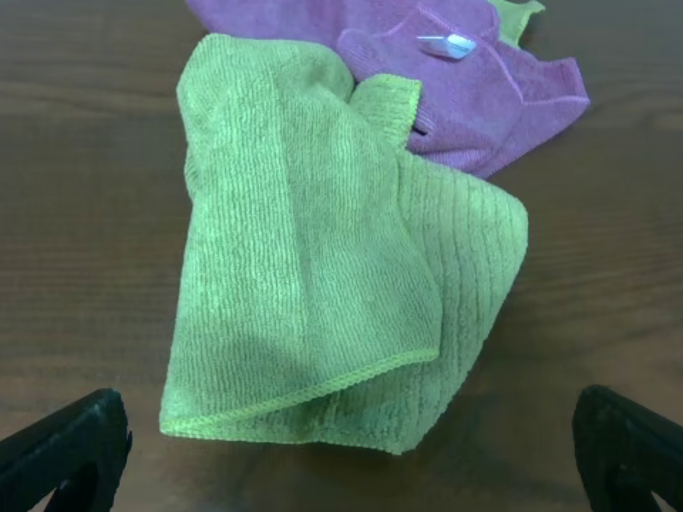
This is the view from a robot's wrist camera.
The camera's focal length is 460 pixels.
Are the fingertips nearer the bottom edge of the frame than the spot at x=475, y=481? no
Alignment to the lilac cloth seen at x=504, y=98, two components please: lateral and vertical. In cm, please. right by 10.0 cm, up by 4.0 cm
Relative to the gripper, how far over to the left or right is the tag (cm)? right by 6.6 cm
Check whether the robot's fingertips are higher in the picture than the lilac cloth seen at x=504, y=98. no
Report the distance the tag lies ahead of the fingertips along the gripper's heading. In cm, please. approx. 23.9 cm
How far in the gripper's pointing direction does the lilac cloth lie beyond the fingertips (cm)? approx. 23.3 cm
